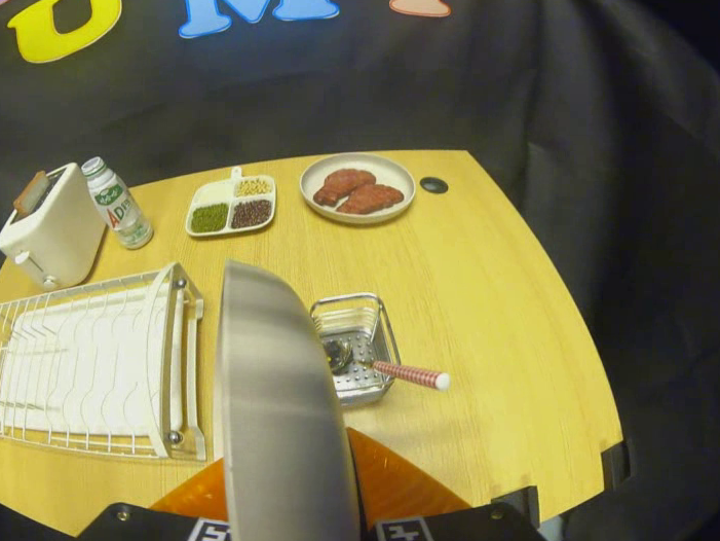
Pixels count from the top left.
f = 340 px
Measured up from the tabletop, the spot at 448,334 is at 0 inches.
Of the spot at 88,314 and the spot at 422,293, the spot at 422,293 is lower.
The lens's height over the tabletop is 15 inches.
